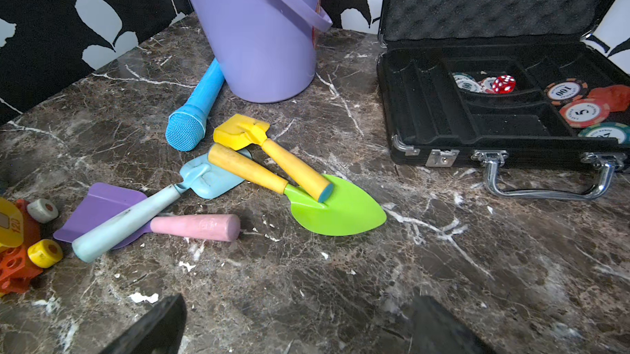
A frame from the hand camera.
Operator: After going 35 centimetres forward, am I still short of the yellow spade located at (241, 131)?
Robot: No.
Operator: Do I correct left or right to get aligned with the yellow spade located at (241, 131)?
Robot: Left.
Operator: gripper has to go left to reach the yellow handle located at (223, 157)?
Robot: Yes.
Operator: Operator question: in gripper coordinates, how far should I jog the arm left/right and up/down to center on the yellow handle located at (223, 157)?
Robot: Left 8.8 centimetres and down 2.1 centimetres.
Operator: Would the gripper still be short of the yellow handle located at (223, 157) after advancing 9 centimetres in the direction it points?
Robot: Yes.
